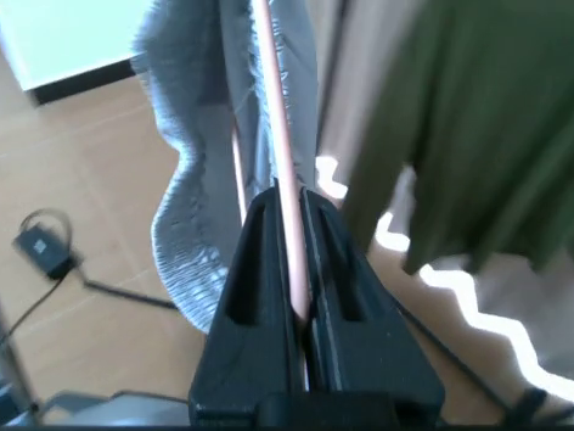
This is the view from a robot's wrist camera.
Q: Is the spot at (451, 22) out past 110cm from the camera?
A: No.
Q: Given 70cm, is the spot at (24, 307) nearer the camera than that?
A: No.
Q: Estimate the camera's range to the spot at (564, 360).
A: 100.1cm.
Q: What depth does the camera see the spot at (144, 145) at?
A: 154.9cm.
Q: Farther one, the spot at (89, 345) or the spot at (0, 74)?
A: The spot at (0, 74).
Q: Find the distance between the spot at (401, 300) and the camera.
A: 111.3cm.
